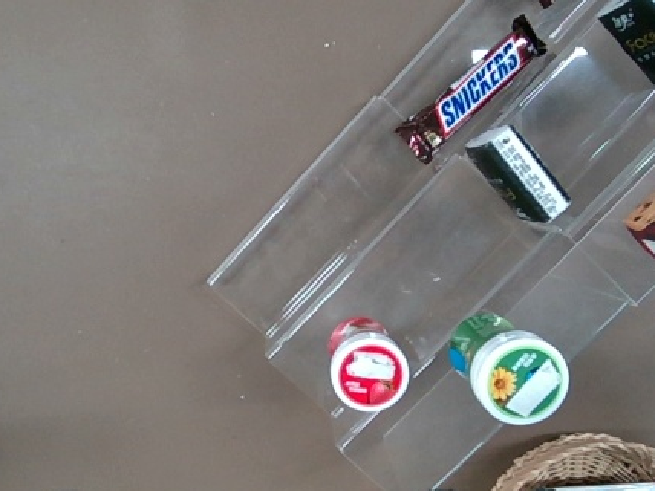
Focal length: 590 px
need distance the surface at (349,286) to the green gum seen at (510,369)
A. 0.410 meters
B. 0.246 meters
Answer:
B.
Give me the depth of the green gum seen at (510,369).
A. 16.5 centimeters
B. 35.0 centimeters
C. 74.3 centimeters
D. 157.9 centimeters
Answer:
B.
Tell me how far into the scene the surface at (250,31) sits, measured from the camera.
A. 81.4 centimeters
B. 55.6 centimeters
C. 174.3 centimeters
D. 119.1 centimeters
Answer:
B.
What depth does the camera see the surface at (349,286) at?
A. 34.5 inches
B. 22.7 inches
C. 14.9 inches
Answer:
B.
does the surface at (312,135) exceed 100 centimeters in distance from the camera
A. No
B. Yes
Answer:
A.
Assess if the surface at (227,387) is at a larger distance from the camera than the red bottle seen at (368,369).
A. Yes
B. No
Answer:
A.
